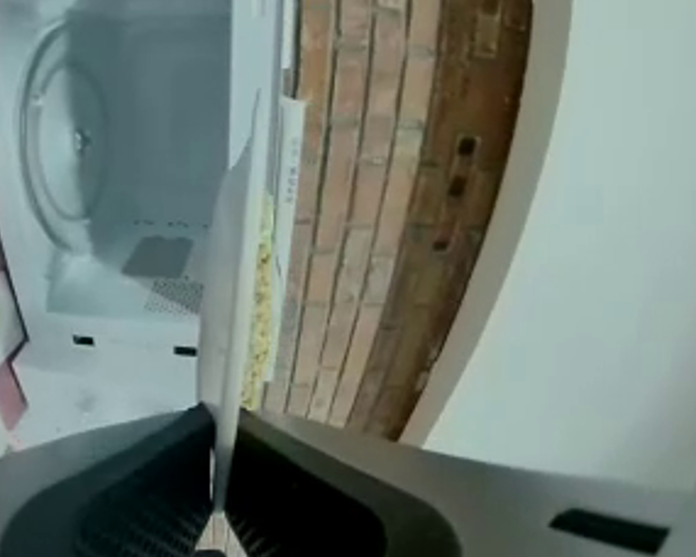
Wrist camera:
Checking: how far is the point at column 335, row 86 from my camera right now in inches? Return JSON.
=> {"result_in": 22}
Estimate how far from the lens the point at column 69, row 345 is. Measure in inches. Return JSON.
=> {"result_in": 11}
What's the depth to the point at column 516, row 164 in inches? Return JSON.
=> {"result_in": 24}
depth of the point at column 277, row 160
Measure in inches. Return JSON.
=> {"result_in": 10}
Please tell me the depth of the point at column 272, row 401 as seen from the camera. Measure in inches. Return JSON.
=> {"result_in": 35}
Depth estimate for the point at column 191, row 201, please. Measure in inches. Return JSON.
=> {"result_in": 19}
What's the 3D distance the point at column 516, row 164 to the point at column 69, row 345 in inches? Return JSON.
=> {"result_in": 27}
